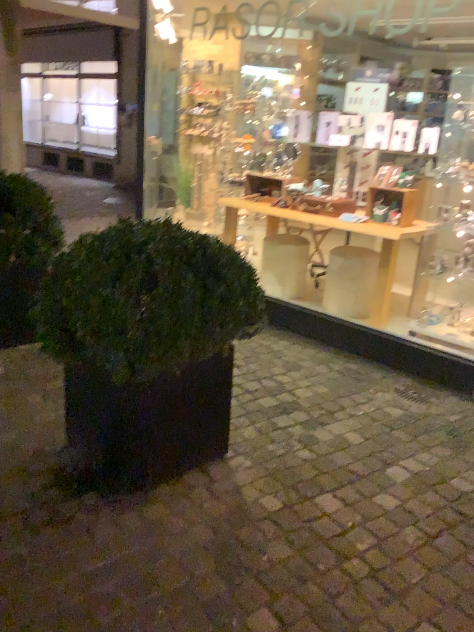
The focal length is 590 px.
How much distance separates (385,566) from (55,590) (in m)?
1.02

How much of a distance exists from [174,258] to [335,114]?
10.2 feet

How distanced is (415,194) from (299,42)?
1297 mm

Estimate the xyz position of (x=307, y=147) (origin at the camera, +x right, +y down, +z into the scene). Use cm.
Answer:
(59, -140, 484)

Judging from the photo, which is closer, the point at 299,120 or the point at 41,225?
the point at 41,225

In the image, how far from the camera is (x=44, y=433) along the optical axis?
2565 mm

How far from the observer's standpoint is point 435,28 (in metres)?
3.06

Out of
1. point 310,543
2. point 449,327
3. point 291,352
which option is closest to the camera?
point 310,543

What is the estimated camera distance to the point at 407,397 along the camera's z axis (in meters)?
3.11

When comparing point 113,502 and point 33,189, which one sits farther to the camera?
point 33,189

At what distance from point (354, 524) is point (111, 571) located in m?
0.85

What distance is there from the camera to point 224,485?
2282mm

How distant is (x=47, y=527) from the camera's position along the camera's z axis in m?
2.00

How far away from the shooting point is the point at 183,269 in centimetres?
200

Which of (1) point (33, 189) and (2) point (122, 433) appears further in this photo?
(1) point (33, 189)

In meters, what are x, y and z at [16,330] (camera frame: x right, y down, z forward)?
(-1.30, 0.09, 3.47)

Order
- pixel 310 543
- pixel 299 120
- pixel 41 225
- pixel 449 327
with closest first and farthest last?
pixel 310 543
pixel 41 225
pixel 449 327
pixel 299 120

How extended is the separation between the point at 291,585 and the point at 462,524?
0.72m

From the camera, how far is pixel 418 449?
2589mm

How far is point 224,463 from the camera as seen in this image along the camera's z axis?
95.9 inches

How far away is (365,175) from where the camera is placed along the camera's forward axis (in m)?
4.50

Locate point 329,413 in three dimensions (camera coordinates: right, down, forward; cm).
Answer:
(46, 48, 288)

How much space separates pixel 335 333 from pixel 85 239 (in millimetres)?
2069
